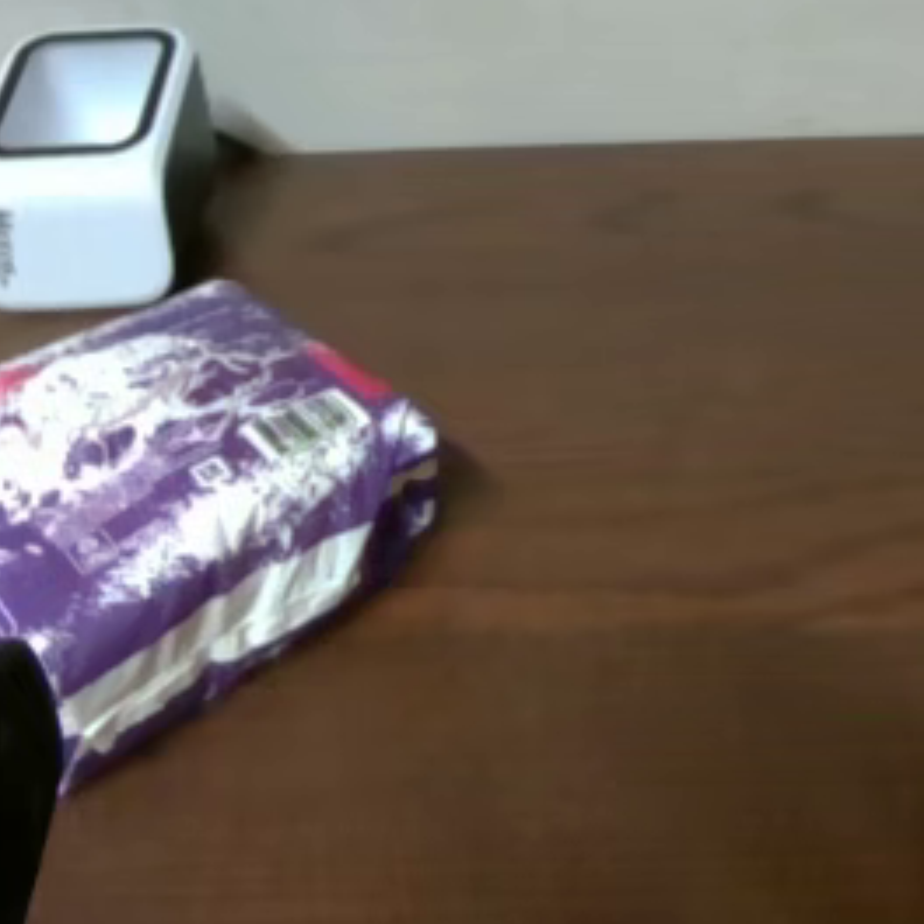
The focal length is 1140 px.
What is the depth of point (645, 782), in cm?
27.5
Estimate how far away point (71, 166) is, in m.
0.452
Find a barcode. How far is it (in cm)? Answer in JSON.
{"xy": [316, 421], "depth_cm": 30.8}
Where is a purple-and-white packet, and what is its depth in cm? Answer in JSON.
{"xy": [162, 484], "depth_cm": 28.3}
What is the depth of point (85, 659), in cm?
25.7
